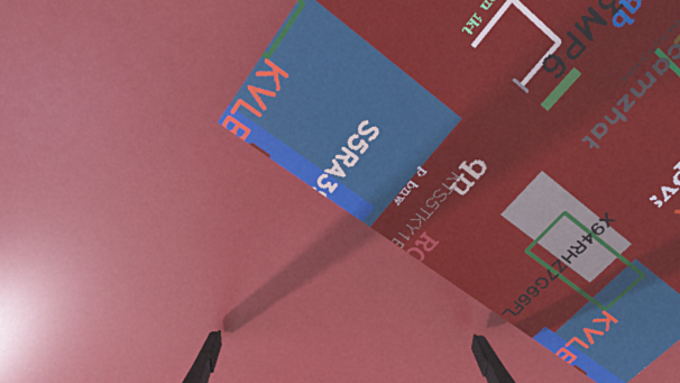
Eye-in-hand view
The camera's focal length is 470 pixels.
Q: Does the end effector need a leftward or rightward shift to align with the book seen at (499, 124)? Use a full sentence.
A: In the photo, the book seen at (499, 124) is found to the right of the gripper.
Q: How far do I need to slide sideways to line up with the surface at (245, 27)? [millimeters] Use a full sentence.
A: The left/right displacement of the surface at (245, 27) relative to the tool tip is 32mm to the left.
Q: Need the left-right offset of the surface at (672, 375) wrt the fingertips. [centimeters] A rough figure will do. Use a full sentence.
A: The lateral shift required before the jaws line up with the surface at (672, 375) is 14cm to the right.
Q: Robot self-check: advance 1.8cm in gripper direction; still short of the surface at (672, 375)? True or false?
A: false
